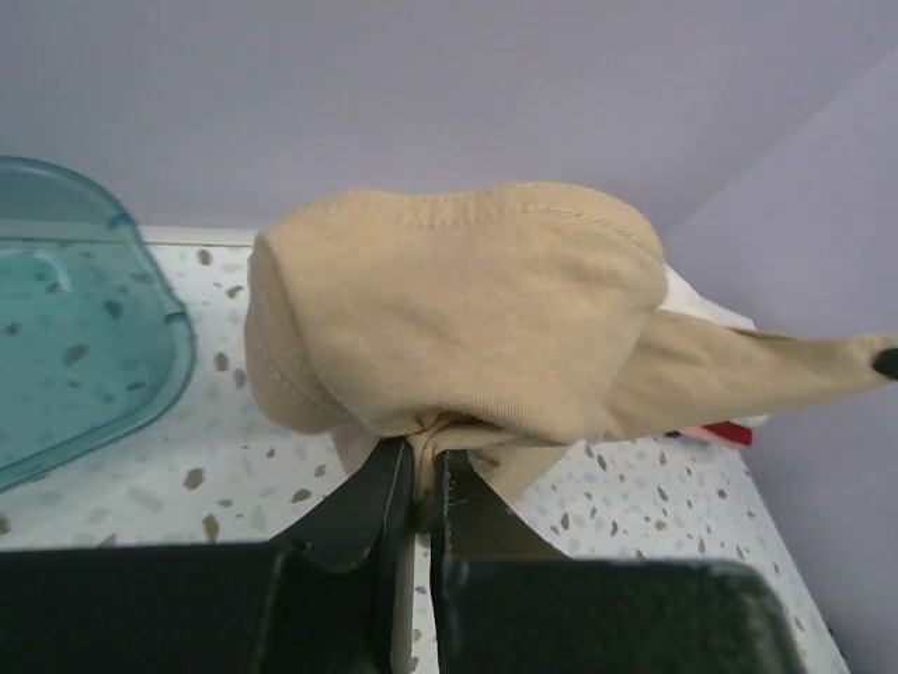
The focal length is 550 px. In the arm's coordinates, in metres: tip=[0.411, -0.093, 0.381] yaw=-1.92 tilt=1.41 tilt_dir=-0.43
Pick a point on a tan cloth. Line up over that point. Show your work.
Tan cloth: at (487, 322)
Spot straight below the gripper: (427, 431)
Gap right in the picture ≈ -0.004 m
Gap up in the picture ≈ 0.011 m
Picture right, in the arm's axes = (cos(yaw), sin(yaw)) = (cos(-1.92), sin(-1.92)) = (-0.342, -0.940)
Picture up, in the arm's axes = (-sin(yaw), cos(yaw)) = (0.940, -0.342)
Move = gap right × picture right + gap up × picture up = -0.004 × (-0.342, -0.940) + 0.011 × (0.940, -0.342) = (0.012, 0.000) m
New position = tip + move = (0.411, -0.093) + (0.012, 0.000) = (0.423, -0.093) m
Distance to move = √(0.012² + 0.000²) = 0.012 m
Already lined up (within 0.02 m)? 0.012 < 0.02, so yes
